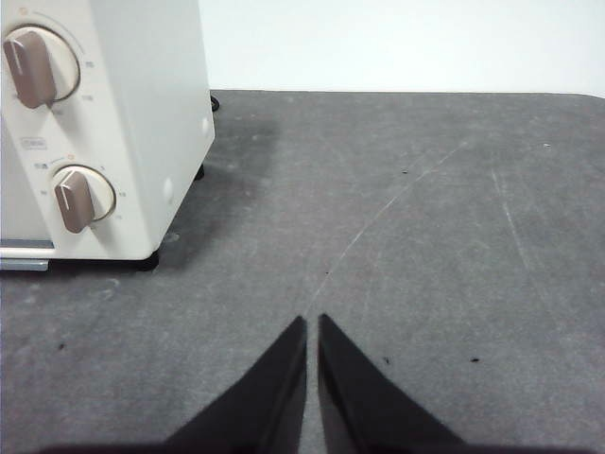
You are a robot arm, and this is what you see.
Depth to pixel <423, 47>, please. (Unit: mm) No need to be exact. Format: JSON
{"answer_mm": 647}
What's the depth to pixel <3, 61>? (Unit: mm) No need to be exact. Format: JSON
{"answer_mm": 211}
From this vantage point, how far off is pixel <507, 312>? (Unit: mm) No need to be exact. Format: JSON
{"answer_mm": 288}
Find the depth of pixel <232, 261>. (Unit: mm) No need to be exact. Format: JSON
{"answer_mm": 328}
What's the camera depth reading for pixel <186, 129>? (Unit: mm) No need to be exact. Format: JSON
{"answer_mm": 342}
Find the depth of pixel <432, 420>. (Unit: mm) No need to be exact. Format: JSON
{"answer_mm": 71}
